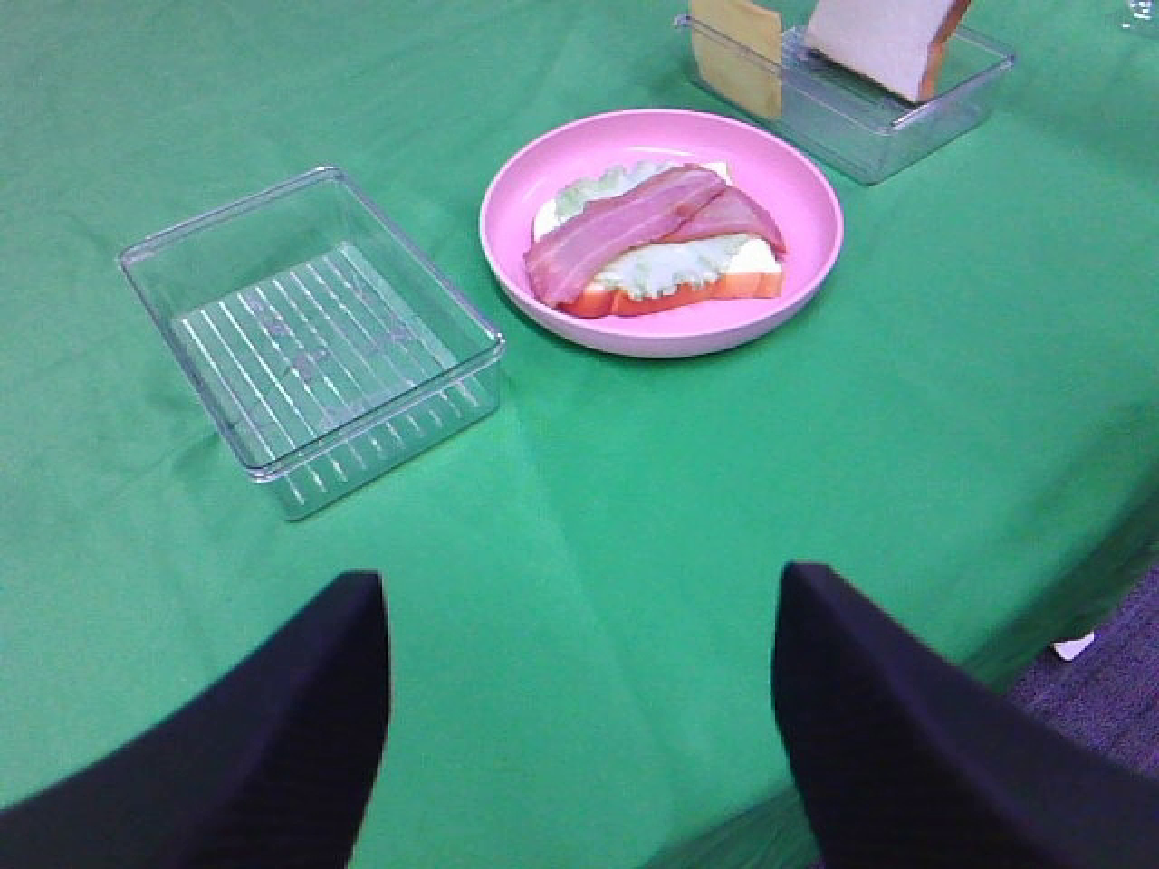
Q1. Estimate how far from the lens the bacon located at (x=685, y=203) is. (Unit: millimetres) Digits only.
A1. 519

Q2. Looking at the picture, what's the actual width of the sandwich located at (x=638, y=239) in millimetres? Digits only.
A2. 146

